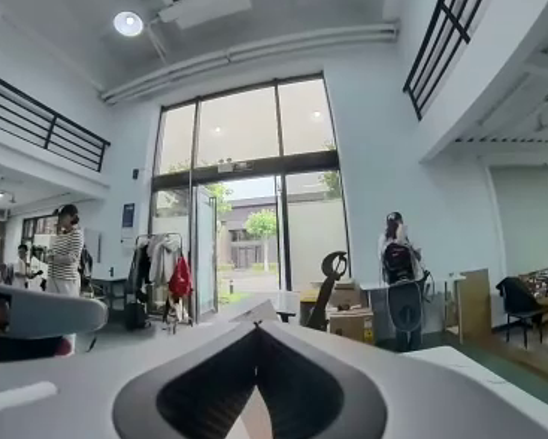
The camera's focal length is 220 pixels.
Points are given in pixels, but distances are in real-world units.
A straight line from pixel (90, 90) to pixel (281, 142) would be 398 centimeters long.
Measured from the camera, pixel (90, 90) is 324 centimeters away.
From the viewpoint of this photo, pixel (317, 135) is 343 centimeters away.
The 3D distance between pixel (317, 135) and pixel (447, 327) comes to 323 centimeters.
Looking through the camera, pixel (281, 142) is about 352 centimeters away.
